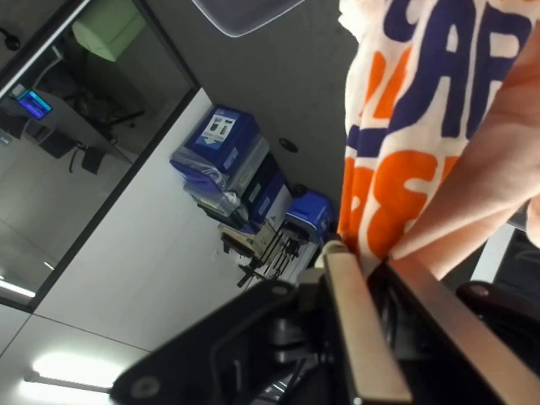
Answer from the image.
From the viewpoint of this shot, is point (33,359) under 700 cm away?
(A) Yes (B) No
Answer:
A
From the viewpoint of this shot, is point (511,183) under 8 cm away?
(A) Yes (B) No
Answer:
B
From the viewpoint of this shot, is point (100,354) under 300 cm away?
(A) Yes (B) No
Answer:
B
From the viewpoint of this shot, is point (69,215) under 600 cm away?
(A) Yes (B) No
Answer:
A
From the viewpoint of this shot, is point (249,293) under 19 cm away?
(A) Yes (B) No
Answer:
A
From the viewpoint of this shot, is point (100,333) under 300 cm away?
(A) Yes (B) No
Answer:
B
